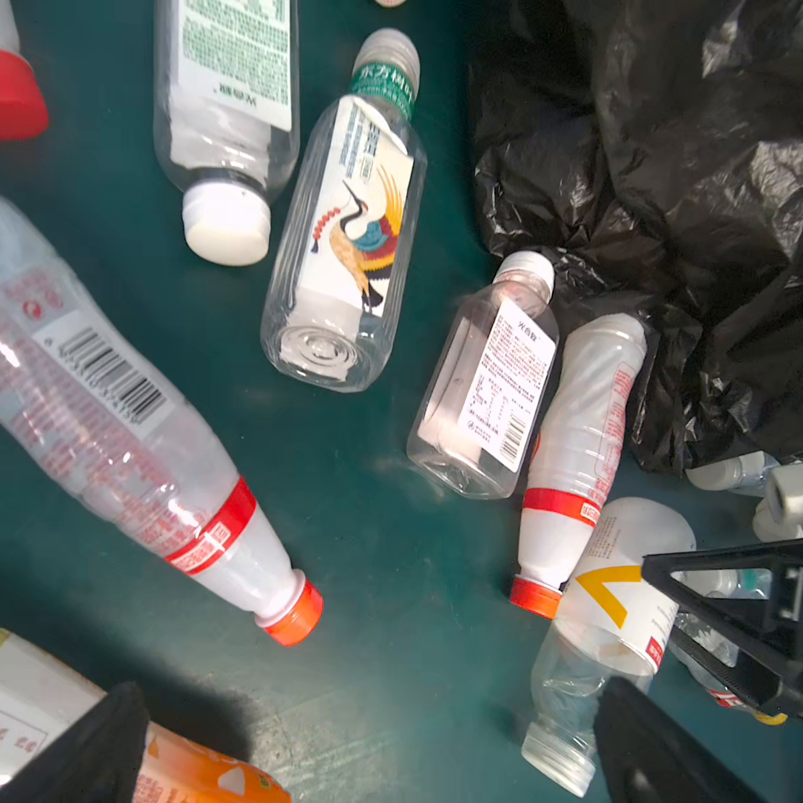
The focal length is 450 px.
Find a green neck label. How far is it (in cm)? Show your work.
Pixel: (380, 79)
Opposite edges: (356, 71), (413, 98)
Size in the image = √((413 − 356)² + (98 − 71)²) = 63 px
True size ≈ 3.4 cm
Depth = focal length × true size ÷ size in the image = 450 × 3.4 ÷ 63 = 24.3 cm
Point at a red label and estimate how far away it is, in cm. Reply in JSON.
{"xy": [197, 556], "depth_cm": 18.0}
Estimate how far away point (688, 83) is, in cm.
18.7
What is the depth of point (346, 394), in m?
0.264
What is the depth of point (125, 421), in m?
0.160
